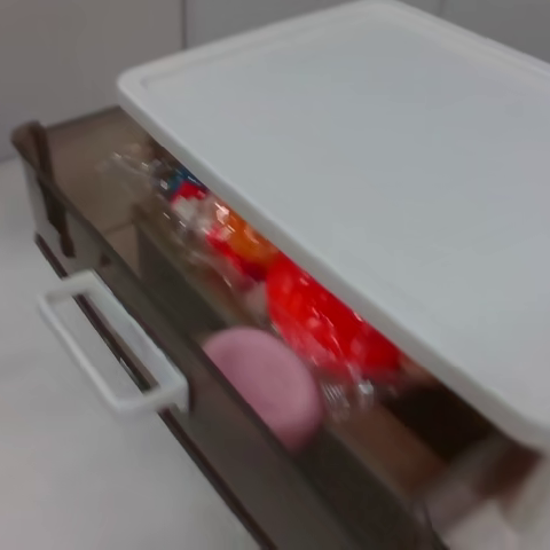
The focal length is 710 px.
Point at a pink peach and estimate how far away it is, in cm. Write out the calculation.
Position in the image: (268, 385)
Endpoints: (229, 329), (316, 430)
Size in pixels = √((316 - 229)² + (430 - 329)²) = 133 px
Physical size ≈ 6.6 cm
Distance = focal length × physical size / size in pixels = 710 × 6.6 / 133 = 35.2 cm
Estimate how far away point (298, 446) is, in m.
0.344
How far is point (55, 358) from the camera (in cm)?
65.8
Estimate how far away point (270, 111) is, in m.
0.426
